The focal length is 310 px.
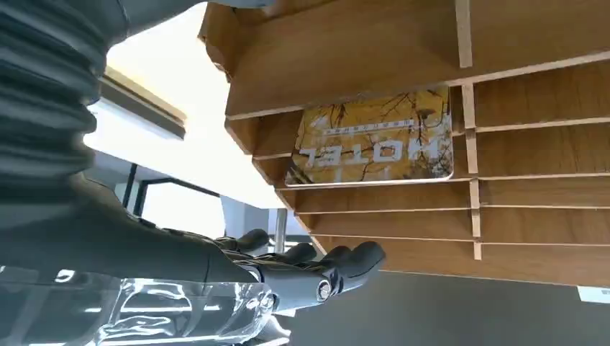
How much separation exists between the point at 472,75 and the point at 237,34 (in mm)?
108

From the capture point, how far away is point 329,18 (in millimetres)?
131

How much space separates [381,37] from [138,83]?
233 mm

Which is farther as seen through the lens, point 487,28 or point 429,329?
point 429,329

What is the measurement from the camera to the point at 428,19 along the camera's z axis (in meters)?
0.108

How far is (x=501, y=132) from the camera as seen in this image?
0.130 meters

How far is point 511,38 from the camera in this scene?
9.0cm

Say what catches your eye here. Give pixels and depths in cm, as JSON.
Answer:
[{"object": "yellow-brown hotel card", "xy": [375, 139], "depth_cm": 10.0}]

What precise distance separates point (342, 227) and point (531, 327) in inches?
8.00

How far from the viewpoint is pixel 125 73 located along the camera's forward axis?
0.254m

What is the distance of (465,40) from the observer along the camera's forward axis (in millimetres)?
88

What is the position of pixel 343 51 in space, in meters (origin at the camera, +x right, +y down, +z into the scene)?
(0.015, -0.048, 0.120)

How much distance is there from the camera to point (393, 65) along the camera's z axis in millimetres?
108

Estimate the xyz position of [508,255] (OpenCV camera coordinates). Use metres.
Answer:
(0.115, 0.045, 0.174)

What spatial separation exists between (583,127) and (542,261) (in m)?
0.084

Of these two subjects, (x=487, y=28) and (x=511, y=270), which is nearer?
(x=487, y=28)

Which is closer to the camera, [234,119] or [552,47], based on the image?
[552,47]

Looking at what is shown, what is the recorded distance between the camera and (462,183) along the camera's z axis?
0.152 meters
